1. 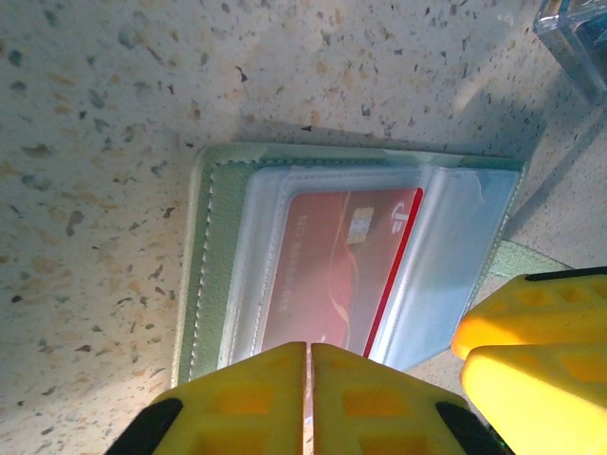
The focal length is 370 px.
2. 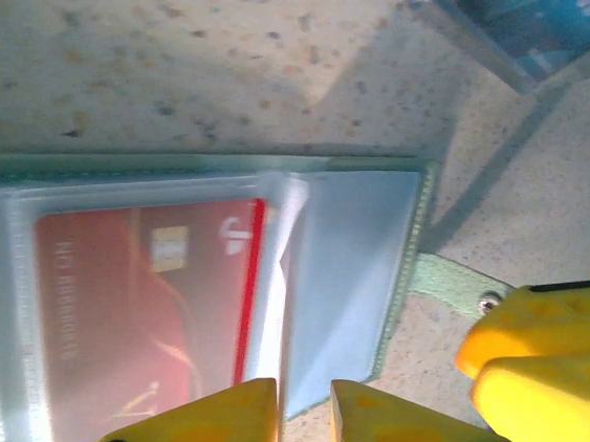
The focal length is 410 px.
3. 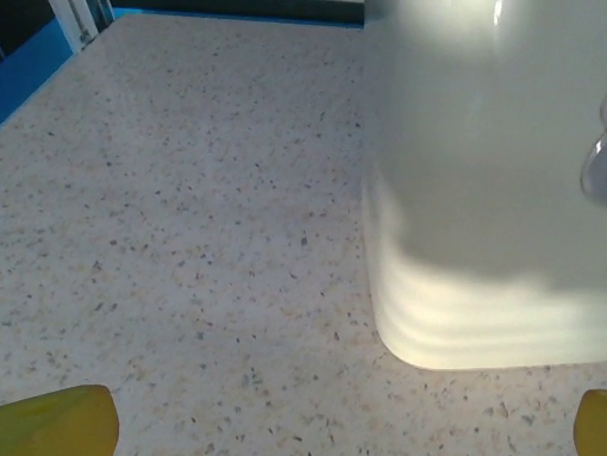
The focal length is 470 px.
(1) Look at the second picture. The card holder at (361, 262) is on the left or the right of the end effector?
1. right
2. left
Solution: 1. right
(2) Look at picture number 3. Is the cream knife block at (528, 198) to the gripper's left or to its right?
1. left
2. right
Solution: 2. right
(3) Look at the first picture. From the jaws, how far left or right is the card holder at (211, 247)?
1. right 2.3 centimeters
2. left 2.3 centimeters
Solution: 2. left 2.3 centimeters
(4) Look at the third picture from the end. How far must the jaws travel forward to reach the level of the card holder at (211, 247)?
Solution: 0.7 centimeters
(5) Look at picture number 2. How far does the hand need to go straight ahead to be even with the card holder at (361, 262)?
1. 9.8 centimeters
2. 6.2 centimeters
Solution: 2. 6.2 centimeters
